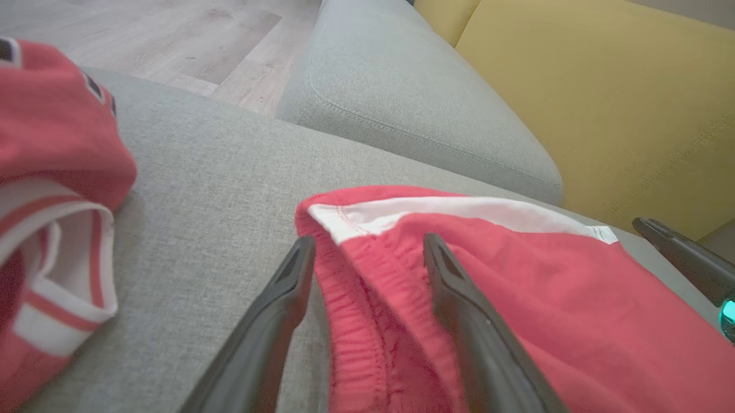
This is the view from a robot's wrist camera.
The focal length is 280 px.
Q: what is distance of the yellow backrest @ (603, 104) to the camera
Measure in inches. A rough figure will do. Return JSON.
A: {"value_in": 22}
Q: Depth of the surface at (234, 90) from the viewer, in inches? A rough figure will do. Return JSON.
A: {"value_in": 38}
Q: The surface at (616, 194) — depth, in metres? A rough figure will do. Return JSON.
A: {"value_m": 0.52}
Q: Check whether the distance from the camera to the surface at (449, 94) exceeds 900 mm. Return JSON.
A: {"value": false}
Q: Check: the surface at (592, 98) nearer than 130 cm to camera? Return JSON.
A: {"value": true}
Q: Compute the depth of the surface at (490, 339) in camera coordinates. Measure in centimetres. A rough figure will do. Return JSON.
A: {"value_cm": 7}
